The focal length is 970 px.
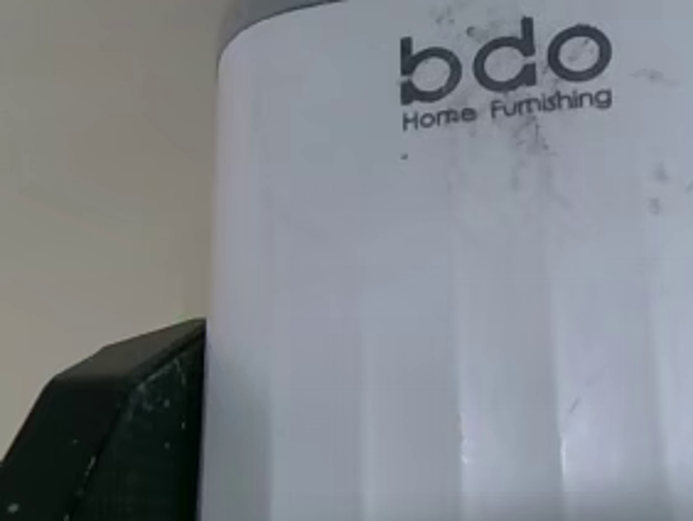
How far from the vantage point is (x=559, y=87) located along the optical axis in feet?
0.265

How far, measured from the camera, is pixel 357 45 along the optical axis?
0.292ft

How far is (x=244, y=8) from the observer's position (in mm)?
97

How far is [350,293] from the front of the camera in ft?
0.258

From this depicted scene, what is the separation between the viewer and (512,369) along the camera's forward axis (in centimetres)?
7.2

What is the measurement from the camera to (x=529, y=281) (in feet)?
0.246

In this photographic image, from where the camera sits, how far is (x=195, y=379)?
0.295ft

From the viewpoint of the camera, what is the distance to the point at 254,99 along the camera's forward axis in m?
0.092

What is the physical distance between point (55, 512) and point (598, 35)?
0.057 meters

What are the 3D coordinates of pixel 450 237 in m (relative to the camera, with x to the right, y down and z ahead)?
(0.009, -0.002, 0.078)

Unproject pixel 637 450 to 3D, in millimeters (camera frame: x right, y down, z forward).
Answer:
(21, 14, 67)

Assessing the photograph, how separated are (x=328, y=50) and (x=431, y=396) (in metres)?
0.035

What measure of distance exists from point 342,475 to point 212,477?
1.3 cm

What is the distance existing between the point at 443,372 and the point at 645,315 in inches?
0.62

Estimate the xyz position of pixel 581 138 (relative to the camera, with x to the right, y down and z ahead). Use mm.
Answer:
(19, -10, 79)

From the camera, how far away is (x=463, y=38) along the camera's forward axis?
0.085 m
